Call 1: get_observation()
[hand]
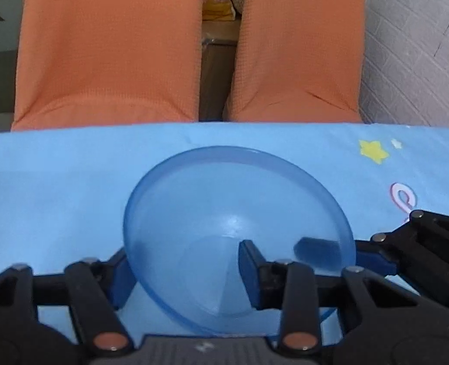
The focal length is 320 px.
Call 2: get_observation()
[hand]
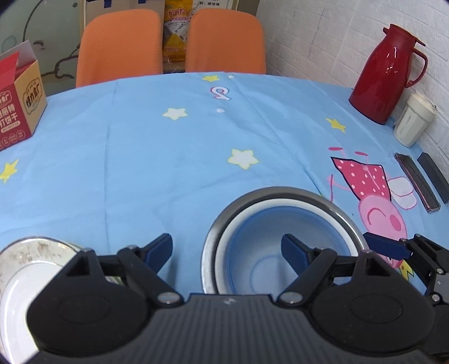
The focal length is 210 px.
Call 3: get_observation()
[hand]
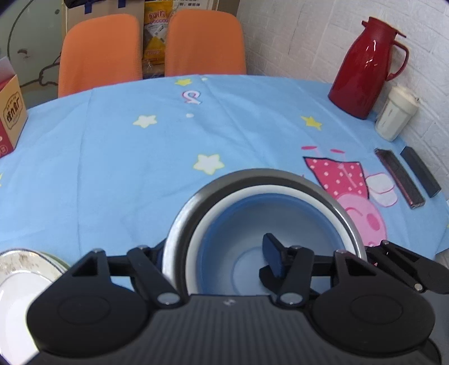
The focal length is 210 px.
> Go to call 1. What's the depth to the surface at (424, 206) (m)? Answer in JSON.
{"answer_m": 0.292}
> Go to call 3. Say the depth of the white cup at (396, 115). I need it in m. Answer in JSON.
{"answer_m": 0.383}
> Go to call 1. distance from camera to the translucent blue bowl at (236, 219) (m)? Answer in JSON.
{"answer_m": 0.153}
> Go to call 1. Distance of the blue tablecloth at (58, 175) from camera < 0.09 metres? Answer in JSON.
{"answer": false}
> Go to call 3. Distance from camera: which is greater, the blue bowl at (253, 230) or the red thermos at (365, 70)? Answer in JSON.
{"answer": "red thermos"}
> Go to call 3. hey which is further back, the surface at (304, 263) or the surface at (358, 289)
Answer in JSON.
{"answer": "surface at (304, 263)"}
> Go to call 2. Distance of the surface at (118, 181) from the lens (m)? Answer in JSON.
{"answer_m": 0.206}
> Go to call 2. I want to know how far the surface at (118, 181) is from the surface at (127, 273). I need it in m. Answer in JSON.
{"answer_m": 0.159}
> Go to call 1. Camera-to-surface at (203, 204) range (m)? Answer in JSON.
{"answer_m": 0.149}
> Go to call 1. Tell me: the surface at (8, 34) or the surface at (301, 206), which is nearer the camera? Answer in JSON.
{"answer": "surface at (301, 206)"}
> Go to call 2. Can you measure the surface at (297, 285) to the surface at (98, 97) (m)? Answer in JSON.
{"answer_m": 0.417}
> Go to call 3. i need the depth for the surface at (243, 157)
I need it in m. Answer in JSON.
{"answer_m": 0.281}
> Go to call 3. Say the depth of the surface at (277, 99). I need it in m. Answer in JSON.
{"answer_m": 0.423}
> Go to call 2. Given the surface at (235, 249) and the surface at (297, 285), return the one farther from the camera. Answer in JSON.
{"answer": "surface at (235, 249)"}
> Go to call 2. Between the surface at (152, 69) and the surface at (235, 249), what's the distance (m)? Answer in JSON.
{"answer_m": 0.779}
